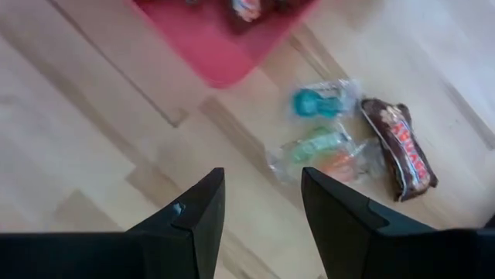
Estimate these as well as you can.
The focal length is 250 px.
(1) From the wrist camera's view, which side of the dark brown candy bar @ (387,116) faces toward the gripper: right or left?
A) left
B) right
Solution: A
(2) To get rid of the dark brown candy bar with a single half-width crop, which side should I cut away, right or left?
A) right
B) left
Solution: A
